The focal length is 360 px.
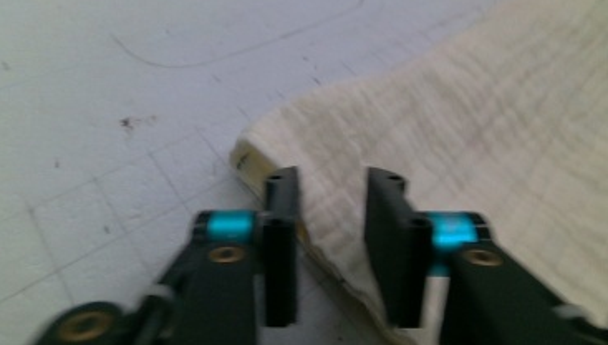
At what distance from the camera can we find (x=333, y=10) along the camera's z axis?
0.203 m

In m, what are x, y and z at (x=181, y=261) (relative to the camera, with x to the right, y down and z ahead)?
(-0.024, 0.018, 0.071)

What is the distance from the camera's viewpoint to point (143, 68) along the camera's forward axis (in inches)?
6.06

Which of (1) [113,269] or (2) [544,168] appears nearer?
(1) [113,269]

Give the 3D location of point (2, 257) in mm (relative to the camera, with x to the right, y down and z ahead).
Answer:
(-87, 25, 101)

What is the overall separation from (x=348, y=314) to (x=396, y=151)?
61mm

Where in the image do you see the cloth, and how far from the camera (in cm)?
[474, 123], 16.2 cm

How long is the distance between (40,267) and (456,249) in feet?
0.366

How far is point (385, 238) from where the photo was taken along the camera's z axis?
0.085 m

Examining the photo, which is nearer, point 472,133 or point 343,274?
point 343,274

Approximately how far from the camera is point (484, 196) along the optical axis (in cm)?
13.7

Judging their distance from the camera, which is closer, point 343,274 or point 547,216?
point 343,274

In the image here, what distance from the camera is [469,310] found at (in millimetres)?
62

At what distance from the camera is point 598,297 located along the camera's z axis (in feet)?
0.406

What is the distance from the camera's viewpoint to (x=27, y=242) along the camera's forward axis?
105 millimetres

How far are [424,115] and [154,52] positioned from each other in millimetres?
122

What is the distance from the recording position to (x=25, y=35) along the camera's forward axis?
15.5 centimetres

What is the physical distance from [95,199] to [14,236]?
2.4 cm
